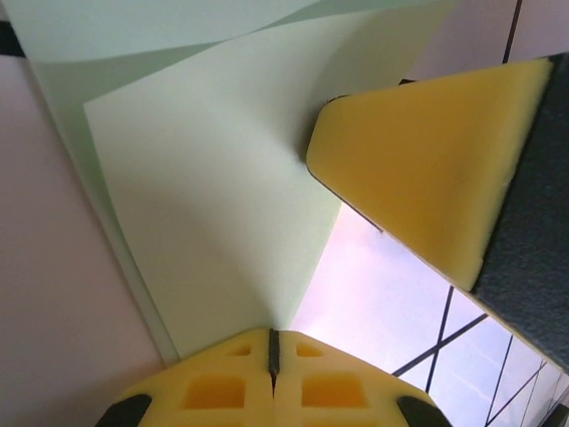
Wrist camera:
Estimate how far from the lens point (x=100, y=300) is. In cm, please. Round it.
About 6 centimetres.
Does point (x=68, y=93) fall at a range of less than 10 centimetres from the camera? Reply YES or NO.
YES.
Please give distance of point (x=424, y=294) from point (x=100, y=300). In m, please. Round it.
About 0.12 metres.
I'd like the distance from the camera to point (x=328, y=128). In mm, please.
About 78 millimetres.
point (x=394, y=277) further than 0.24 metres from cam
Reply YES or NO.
NO.
